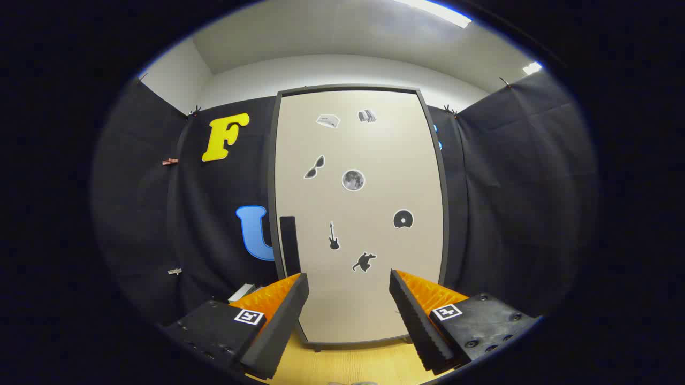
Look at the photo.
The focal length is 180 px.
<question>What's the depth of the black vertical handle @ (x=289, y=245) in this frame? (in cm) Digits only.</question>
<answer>33.9</answer>
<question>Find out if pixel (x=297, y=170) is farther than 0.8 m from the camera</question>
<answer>No</answer>
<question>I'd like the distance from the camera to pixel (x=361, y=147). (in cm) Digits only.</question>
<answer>35.1</answer>
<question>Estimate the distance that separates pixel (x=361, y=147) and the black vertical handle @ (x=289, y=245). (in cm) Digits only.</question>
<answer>27.6</answer>
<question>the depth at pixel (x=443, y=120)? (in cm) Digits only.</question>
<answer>99.6</answer>
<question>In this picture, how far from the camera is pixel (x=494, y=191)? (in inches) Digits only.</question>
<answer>28.8</answer>
